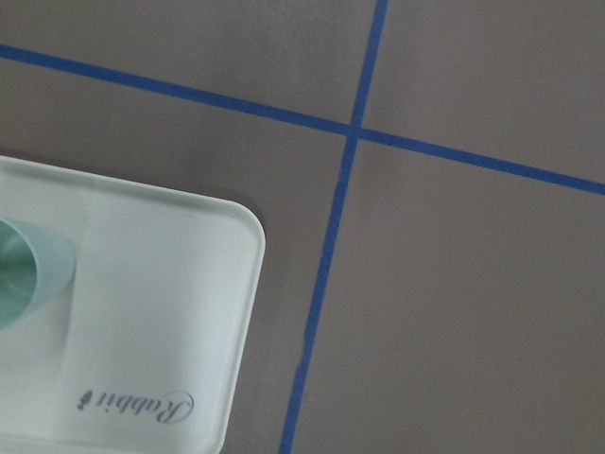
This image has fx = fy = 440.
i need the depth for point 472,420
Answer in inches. Approx. 15.2 in.
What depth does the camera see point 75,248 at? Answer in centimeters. Approx. 34.1 cm.
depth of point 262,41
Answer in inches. Approx. 14.1 in.
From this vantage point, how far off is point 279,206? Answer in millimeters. Approx. 362 mm.
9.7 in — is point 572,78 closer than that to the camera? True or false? False.
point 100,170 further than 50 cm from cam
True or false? False.
